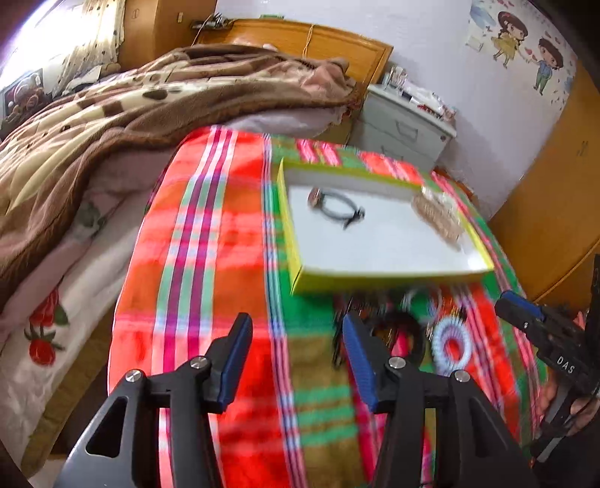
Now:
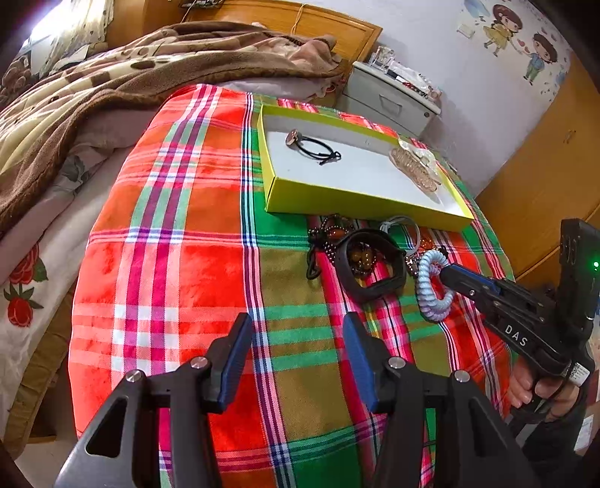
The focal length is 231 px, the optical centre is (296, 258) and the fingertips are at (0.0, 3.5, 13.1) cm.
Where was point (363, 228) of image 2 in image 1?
[388, 311]
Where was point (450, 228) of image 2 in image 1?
[471, 280]
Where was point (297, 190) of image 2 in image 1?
[323, 280]
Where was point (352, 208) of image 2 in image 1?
[376, 285]
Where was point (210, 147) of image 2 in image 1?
[229, 212]
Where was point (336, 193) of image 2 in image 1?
[361, 279]
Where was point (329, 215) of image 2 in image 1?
[354, 292]
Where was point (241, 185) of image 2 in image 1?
[265, 260]
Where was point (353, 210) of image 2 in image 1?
[377, 285]
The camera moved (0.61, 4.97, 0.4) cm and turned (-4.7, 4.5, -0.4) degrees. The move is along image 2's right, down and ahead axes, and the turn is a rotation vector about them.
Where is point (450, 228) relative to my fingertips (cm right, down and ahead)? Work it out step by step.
Same point in image 1: (471, 280)
Lens distortion: too large to triangulate
Estimated depth ≈ 25.2 cm
Right of the camera ≈ 20.0 cm
Down from the camera ≈ -3.9 cm
From the fingertips = (right, down, depth) - fingertips = (20.0, -3.9, 25.2) - (0.0, 3.5, 13.1) = (20.0, -7.4, 12.1) cm
Would the fingertips close on that exact spot? no
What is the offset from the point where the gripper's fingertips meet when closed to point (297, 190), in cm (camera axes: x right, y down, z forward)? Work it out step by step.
Same point in image 1: (323, 280)
Lens distortion: small
With the camera's turn undone = (323, 280) rotated by (4.7, -4.5, 0.4) degrees = (305, 261)
Disparity in y = 261 - 190 = 71 px
Pixels from centre = 261 - 258 = 3 px
Depth = (focal length · move down - pixels from centre · move ahead) / disparity = (231 · 4.97 - 3 · 0.4) / 71 = (1148.07 - 1.2) / 71 = 1146.87 / 71 = 16.2 cm
Right of the camera = (x - centre x) · depth / focal length = (297 - 296) · 16.2 / 231 = 0.1 cm
Down from the camera = (y - centre y) · depth / focal length = (190 - 258) · 16.2 / 231 = -4.8 cm
From the fingertips = (right, down, depth) - fingertips = (0.1, -4.8, 16.2) - (0.0, 3.5, 13.1) = (0.1, -8.3, 3.1) cm
Would the fingertips close on that exact spot? no
